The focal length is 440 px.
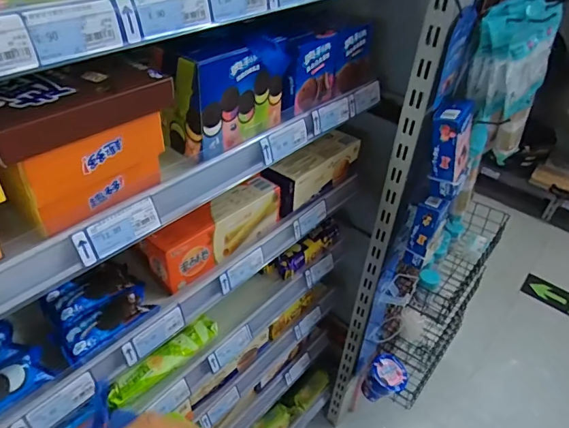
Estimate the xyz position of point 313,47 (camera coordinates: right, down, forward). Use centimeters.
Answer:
(4.1, -23.4, 62.1)

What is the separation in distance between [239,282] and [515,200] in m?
2.10

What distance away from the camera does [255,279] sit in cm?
92.2

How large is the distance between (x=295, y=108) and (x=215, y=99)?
0.16 metres

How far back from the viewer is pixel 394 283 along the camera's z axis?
104.9 centimetres

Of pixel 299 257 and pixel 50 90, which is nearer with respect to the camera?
pixel 50 90

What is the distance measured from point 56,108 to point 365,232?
0.81 m

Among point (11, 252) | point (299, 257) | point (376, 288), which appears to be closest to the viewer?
point (11, 252)

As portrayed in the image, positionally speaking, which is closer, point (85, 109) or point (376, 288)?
point (85, 109)

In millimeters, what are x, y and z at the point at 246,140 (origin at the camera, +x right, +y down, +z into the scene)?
(-50, -97, 583)

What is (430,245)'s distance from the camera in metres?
0.87

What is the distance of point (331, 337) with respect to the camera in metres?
1.32

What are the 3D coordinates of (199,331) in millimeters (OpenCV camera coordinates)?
(-145, 199, 746)

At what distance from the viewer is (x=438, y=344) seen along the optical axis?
138.1 centimetres

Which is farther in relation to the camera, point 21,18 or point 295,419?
point 295,419

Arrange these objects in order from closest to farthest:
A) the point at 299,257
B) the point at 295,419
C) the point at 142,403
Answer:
1. the point at 142,403
2. the point at 299,257
3. the point at 295,419

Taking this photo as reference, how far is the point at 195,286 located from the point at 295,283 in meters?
0.32

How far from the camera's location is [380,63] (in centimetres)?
79.4

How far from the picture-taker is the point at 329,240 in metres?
0.98

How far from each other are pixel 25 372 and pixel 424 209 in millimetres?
667

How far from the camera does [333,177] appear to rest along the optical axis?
84.8 cm

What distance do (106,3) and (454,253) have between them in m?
1.18

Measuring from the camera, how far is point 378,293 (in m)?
1.03
